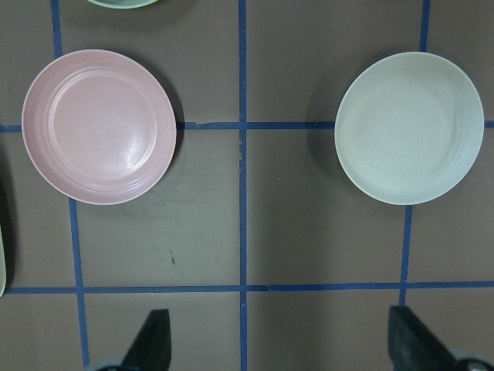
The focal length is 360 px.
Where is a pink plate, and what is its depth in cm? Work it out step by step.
Pixel: (99, 125)
Opposite edges: (98, 49), (98, 204)
Size in the image = 204 - 49 = 155 px
Real size ~ 20.2 cm
Distance = focal length * real size / size in the image = 360 * 20.2 / 155 = 46.9 cm
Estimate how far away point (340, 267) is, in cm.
53.5
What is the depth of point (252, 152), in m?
0.502
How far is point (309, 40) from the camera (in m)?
0.477
